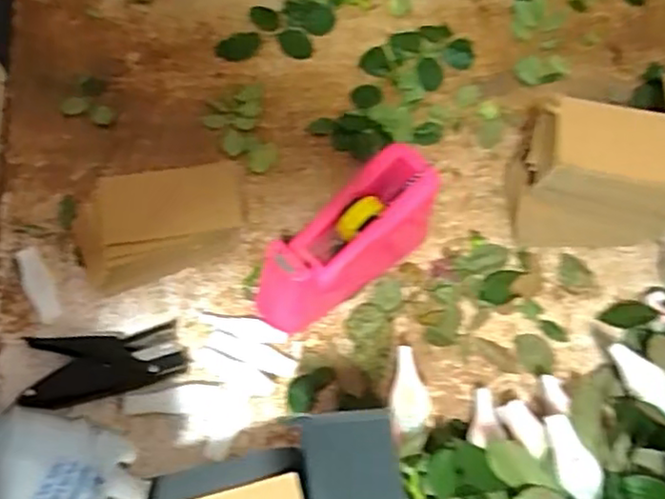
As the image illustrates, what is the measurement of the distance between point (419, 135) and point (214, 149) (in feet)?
0.775

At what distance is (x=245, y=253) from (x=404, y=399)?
243 mm

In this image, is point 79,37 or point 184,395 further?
point 79,37

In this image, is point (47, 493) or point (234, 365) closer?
point (47, 493)

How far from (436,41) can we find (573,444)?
51.3 cm

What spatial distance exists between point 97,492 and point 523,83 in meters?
0.670

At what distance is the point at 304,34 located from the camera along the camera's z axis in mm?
822

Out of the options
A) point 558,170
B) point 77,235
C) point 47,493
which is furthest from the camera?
point 77,235

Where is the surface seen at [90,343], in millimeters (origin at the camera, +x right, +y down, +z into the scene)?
(-229, 89, 625)

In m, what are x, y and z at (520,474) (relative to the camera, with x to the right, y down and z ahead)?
(0.156, 0.187, 0.550)

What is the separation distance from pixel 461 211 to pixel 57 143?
1.493 ft

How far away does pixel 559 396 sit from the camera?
609 millimetres

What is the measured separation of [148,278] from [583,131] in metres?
0.442

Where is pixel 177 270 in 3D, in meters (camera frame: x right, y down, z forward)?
(-0.159, 0.022, 0.680)

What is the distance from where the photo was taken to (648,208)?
0.622 meters

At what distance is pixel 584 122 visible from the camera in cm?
60.1

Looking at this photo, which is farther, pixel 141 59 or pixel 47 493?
pixel 141 59

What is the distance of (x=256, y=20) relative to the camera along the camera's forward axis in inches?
32.48

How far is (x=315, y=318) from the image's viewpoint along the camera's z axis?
0.662m

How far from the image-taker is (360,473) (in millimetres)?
452

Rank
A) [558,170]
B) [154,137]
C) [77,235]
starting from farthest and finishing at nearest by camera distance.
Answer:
[154,137], [77,235], [558,170]

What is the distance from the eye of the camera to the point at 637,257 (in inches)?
28.50

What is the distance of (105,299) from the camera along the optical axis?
2.157 feet
